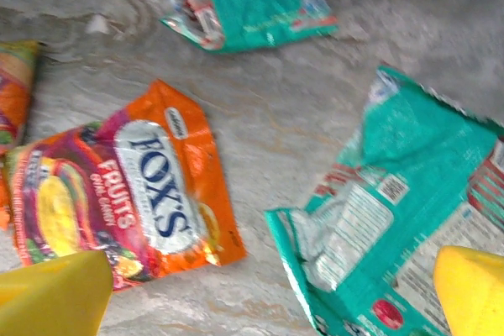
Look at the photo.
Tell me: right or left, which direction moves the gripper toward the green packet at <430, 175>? right
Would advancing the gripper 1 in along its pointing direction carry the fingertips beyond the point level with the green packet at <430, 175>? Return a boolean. false
